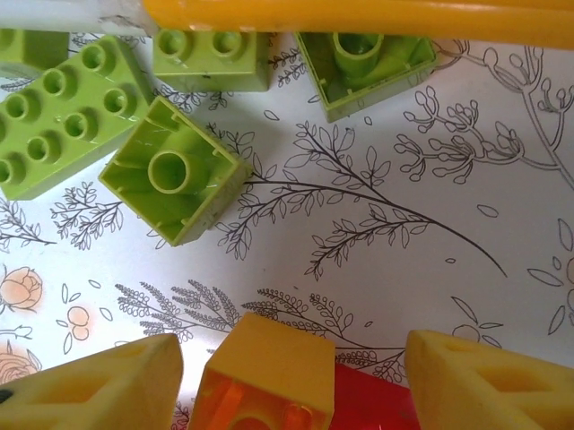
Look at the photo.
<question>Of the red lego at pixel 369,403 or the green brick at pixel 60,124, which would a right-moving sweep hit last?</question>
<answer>The red lego</answer>
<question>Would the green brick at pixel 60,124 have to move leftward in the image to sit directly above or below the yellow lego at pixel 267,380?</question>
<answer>No</answer>
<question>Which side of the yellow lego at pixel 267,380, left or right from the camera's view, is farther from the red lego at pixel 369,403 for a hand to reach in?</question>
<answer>Left</answer>
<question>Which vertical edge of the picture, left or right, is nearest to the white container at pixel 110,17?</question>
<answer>Left</answer>
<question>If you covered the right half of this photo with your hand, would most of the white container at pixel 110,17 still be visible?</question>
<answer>Yes</answer>
